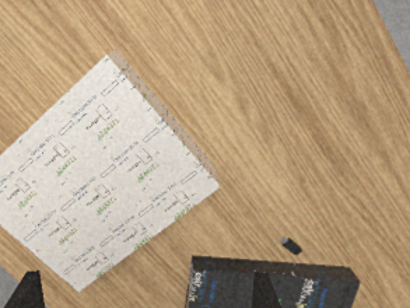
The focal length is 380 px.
Is pixel (235, 264) nearer the camera than the box at (95, 175), or is it the reverse? The box at (95, 175).
Is the plug at (292, 245) nearer the camera than pixel (182, 57), or is it the reverse? Pixel (182, 57).
Is pixel (206, 51) nearer the camera than the book at (228, 305), or is it the reverse? Pixel (206, 51).
Is pixel (116, 290) nearer the camera than pixel (104, 210), or is it the reverse? Pixel (104, 210).
Is pixel (10, 35) nearer the camera than pixel (361, 296), or is it the reverse? Pixel (10, 35).
